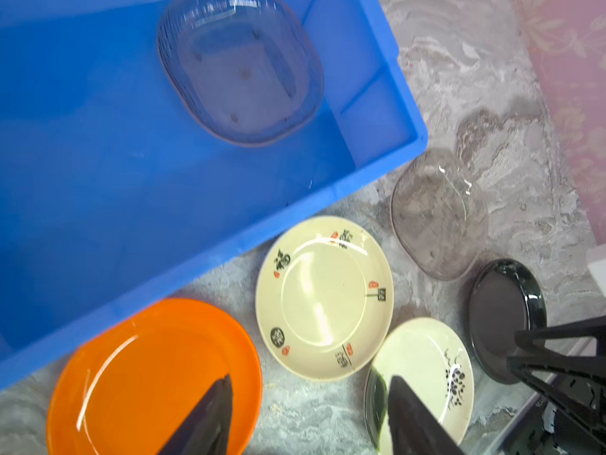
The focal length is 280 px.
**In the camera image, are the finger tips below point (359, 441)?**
No

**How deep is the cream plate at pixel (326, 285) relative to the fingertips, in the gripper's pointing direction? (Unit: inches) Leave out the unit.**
7.1

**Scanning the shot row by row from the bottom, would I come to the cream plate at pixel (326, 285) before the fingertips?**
No

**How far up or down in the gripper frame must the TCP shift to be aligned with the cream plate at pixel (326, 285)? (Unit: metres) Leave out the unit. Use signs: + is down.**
0.093

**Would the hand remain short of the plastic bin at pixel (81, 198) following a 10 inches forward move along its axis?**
No

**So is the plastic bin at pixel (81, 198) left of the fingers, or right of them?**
left

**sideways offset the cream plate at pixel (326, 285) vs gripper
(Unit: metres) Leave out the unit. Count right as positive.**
0.019

